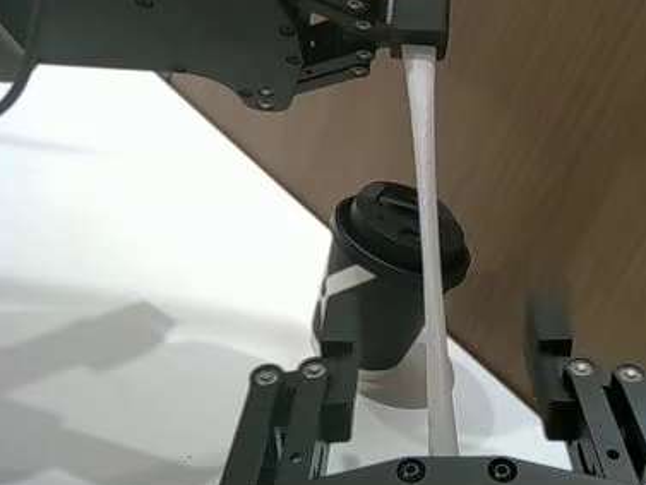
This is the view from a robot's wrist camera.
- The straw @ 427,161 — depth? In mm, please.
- About 212mm.
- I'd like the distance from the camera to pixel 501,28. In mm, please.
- About 437mm.
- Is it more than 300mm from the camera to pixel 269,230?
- Yes.
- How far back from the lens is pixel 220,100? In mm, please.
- About 682mm.
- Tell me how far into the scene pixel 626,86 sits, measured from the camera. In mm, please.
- About 382mm.
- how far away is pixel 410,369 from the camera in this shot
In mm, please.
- About 465mm.
